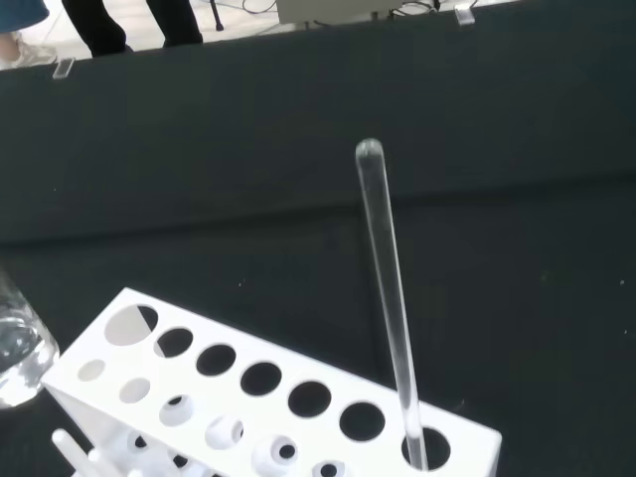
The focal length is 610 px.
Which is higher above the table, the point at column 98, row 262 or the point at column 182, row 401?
the point at column 182, row 401

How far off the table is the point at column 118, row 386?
approximately 8.8 centimetres

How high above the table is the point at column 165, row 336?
approximately 7.8 centimetres

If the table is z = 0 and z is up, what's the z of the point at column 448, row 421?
approximately 9.0 centimetres

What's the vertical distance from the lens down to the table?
approximately 35.2 centimetres

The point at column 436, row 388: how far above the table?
approximately 0.0 centimetres

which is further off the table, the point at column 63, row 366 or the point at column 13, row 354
the point at column 63, row 366

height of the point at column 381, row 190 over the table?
approximately 23.4 centimetres

